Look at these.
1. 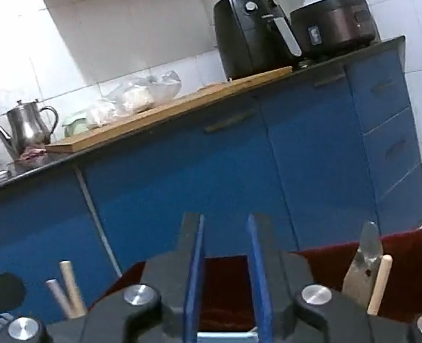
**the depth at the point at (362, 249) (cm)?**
It's about 16cm away.

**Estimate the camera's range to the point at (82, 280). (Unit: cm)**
The camera is 72cm from the point at (82, 280).

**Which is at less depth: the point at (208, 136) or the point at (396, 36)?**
Should be the point at (208, 136).

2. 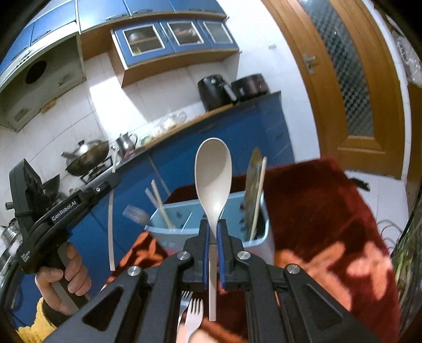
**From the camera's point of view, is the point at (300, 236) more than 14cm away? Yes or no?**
Yes.

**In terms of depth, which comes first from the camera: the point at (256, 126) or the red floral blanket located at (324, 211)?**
The red floral blanket located at (324, 211) is nearer the lens.

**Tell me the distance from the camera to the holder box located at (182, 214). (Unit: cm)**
It's roughly 28cm from the lens.

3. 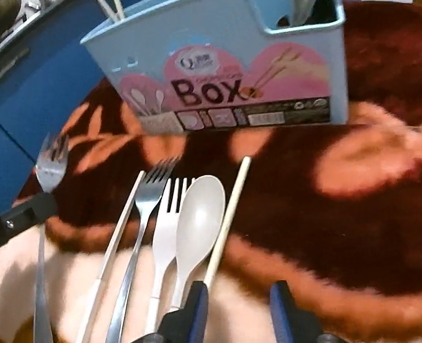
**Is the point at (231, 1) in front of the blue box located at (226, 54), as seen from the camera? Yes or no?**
Yes.

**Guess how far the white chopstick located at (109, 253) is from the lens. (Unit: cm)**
Maybe 18cm.

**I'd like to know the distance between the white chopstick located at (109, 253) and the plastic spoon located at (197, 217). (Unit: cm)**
About 7cm, straight-line.

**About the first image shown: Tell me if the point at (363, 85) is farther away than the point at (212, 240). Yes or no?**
Yes.

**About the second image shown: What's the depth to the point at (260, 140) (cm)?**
The camera is 115cm from the point at (260, 140).

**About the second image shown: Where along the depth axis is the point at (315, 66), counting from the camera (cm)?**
81cm or so.

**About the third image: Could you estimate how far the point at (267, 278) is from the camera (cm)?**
13cm.

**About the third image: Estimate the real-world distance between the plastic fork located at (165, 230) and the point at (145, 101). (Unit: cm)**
About 11cm, straight-line.

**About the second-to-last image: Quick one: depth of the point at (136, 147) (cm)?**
It's 109cm away.

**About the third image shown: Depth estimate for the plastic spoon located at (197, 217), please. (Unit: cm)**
Depth: 16cm.

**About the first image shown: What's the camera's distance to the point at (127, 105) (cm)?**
97cm from the camera.

